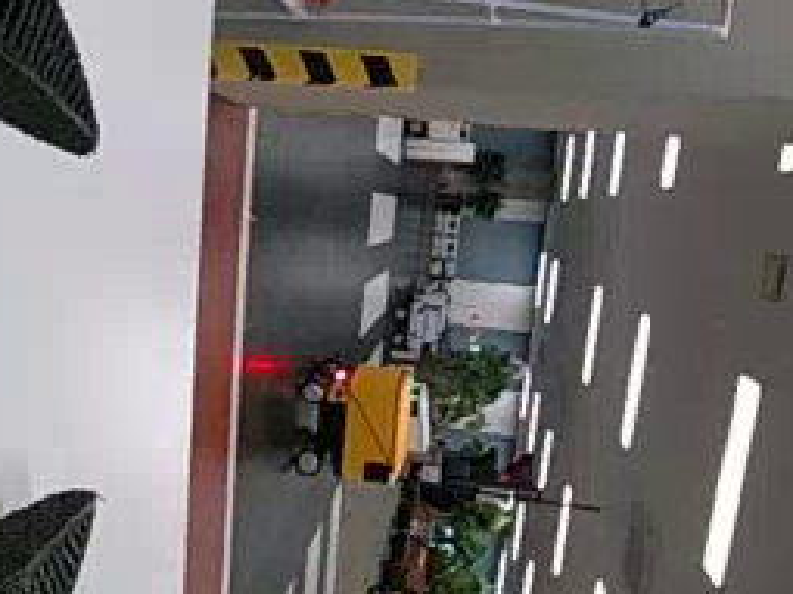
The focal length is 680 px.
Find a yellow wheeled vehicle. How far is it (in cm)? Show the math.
Position in the image: (362, 418)
Opposite edges: (358, 481), (368, 364)
Span in the image = √((368 - 358)² + (481 - 364)²) = 117 px
Real span ≈ 77.8 cm
Depth = focal length × real span / span in the image = 680 × 77.8 / 117 = 452.2 cm
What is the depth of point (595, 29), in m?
1.841
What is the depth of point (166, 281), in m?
0.475
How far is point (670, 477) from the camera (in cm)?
506.1
